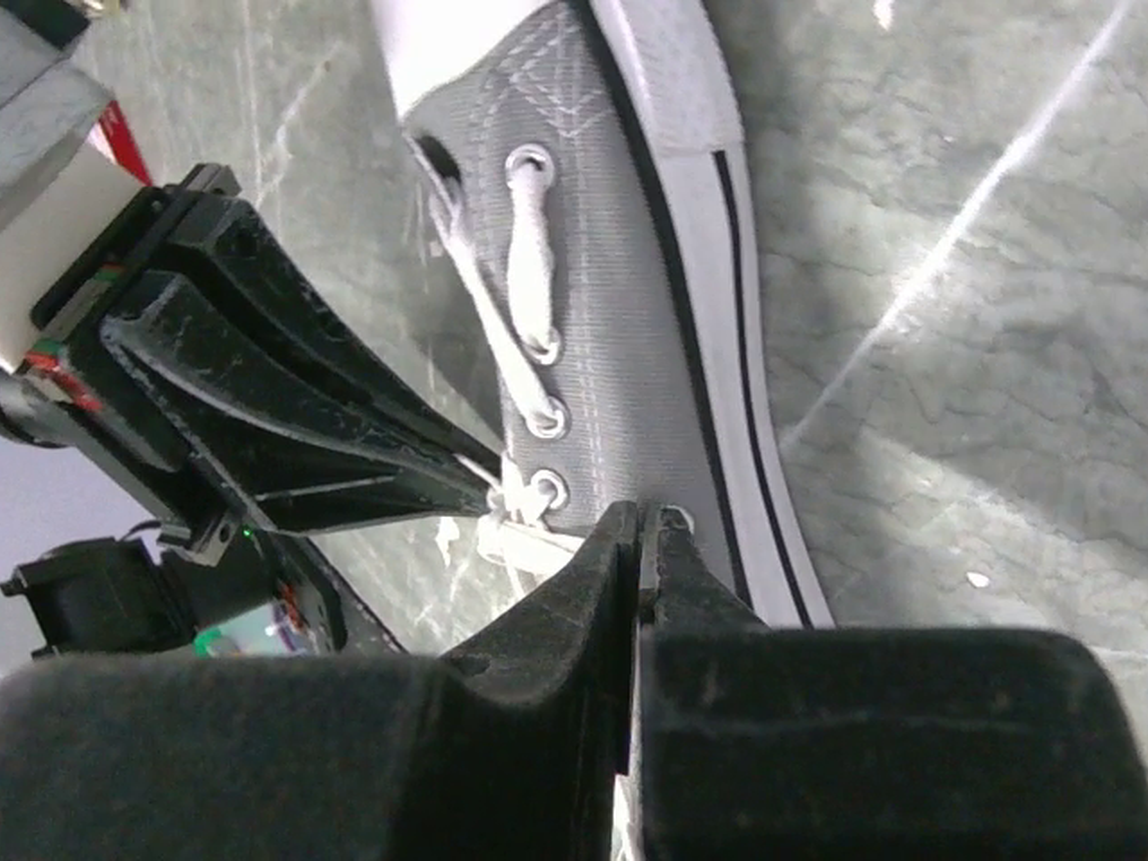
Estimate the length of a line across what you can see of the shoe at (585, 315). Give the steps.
Physical size ≈ 5.8 cm
Endpoints: (485, 337), (755, 279)
Size in pixels = √((755 - 485)² + (337 - 279)²) = 276 px
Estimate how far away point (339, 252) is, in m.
0.322
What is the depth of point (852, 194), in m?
0.148
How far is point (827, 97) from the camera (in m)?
0.145
